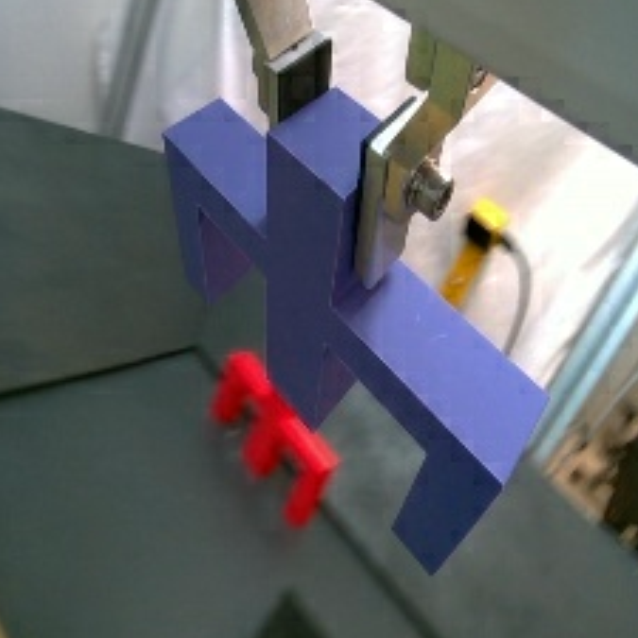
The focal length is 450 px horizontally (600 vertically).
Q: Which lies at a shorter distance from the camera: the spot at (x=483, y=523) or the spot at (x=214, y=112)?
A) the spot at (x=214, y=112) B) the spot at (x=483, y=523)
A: A
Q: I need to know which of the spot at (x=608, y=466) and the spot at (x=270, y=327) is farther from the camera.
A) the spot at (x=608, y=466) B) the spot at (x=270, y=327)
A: A
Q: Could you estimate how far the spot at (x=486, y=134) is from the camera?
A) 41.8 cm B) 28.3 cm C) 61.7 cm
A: C
